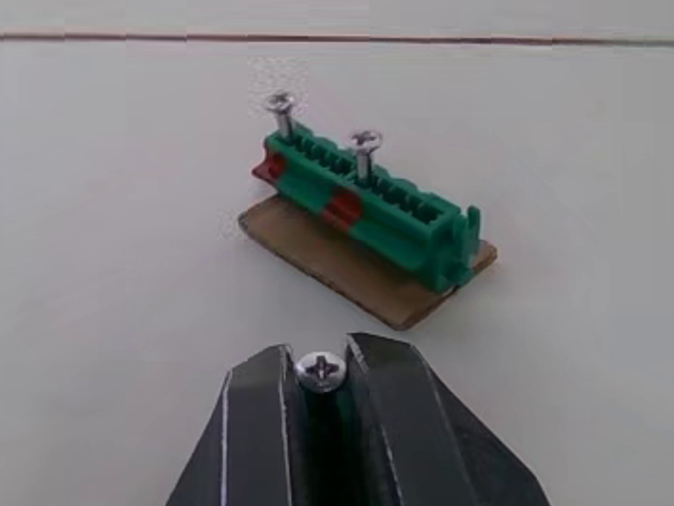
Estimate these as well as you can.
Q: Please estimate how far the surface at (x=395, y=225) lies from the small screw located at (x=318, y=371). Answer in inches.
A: 1.6 inches
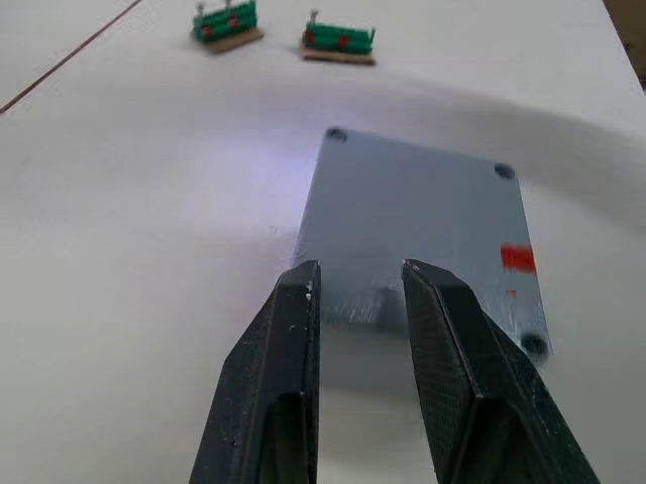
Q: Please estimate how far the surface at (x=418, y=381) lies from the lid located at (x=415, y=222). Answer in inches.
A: 2.1 inches
